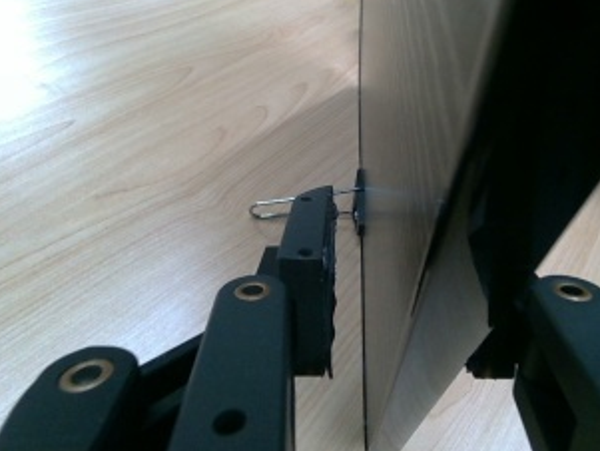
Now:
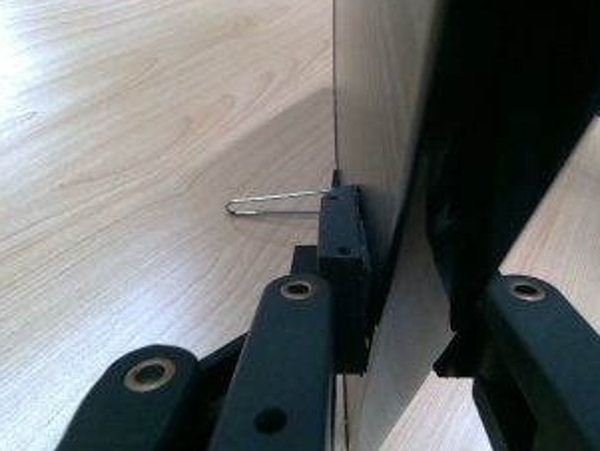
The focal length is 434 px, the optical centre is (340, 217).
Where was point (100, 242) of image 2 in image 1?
[133, 255]
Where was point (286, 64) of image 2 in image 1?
[319, 75]
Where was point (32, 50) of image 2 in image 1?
[71, 59]
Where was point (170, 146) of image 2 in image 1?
[203, 157]
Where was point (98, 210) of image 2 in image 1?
[132, 222]
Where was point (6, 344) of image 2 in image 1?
[39, 358]
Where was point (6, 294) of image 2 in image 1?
[40, 306]
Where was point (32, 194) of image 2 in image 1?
[68, 204]
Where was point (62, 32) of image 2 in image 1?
[100, 41]
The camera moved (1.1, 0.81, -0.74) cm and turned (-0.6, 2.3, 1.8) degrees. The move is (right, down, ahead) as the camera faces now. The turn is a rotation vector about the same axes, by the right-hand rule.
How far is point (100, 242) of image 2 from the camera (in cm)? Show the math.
Same point in image 1: (133, 255)
Lens distortion: small
Without the rotation = (133, 255) rotated by (0.6, -2.3, -1.8) degrees = (113, 258)
Shift in y = 258 − 242 = 16 px
Pixels from centre = 258 − 217 = 41 px
Depth = (focal length × move down − pixels from centre × move ahead) ÷ shift = (434 × 0.81 − 41 × (-0.74)) ÷ 16 = (351.54 − (-30.34)) ÷ 16 = 381.88 ÷ 16 = 23.9 cm
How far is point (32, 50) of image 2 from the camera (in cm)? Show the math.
Same point in image 1: (71, 59)
Lens distortion: small
Without the rotation = (71, 59) rotated by (0.6, -2.3, -1.8) degrees = (40, 59)
Shift in y = 59 − 50 = 9 px, too small to triangulate
Depth ≈ 30.2 cm
